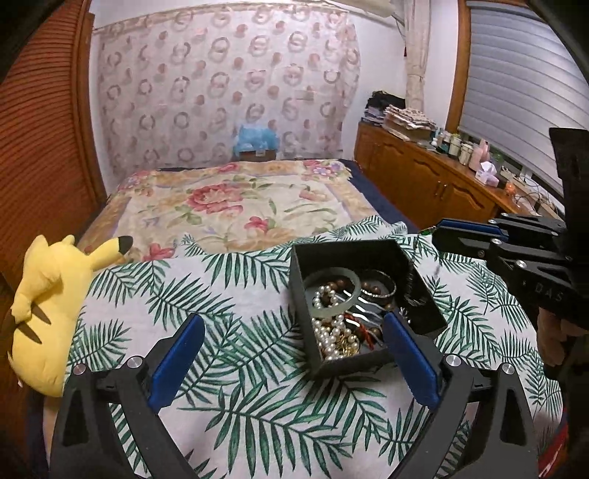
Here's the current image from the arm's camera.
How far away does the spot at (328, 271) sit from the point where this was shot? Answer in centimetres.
26.0
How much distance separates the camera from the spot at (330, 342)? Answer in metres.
0.195
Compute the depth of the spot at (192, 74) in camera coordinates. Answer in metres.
1.258
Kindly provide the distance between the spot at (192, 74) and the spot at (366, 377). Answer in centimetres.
205.9
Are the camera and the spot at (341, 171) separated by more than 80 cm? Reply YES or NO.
YES
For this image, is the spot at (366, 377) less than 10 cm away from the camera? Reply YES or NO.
NO
